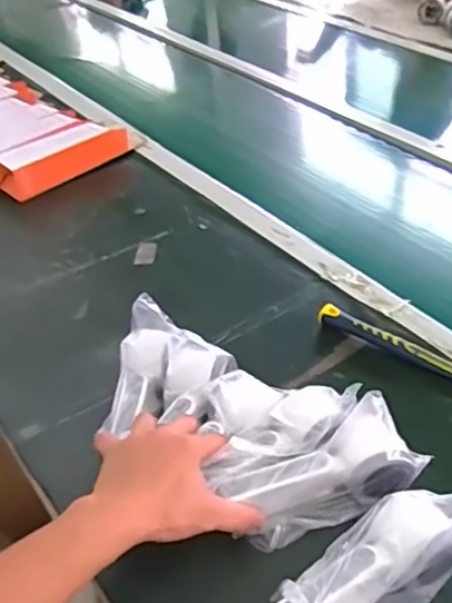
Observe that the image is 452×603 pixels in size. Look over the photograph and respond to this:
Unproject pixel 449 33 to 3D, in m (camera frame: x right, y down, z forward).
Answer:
(0.501, -0.599, 1.489)

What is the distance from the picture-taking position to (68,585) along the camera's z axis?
447 millimetres

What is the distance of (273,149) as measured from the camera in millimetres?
2263

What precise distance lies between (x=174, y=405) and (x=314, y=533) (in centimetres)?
17.1

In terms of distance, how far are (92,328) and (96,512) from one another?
0.338 meters

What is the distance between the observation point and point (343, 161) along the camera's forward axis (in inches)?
87.62

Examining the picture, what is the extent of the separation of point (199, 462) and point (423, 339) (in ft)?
1.041

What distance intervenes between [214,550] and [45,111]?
876mm

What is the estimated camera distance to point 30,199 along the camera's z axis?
1.039m

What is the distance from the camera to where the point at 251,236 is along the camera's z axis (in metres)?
0.916

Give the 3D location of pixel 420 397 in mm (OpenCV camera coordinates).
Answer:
(193, 96, 648)

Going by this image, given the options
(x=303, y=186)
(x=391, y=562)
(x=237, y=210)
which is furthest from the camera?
(x=303, y=186)

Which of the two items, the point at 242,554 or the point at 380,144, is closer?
the point at 242,554

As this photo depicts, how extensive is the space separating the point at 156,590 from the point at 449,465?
0.893ft

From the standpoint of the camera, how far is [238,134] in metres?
2.258

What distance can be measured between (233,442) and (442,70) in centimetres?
179.4

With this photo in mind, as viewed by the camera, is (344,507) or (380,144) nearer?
(344,507)

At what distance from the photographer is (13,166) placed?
1.000 m

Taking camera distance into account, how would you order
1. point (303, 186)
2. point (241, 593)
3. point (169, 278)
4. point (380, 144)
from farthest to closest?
point (380, 144), point (303, 186), point (169, 278), point (241, 593)

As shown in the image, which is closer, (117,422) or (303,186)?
(117,422)

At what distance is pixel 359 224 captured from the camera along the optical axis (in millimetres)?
1417

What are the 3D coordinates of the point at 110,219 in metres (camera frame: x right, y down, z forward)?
(-0.165, -0.117, 0.978)

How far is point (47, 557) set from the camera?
441 millimetres
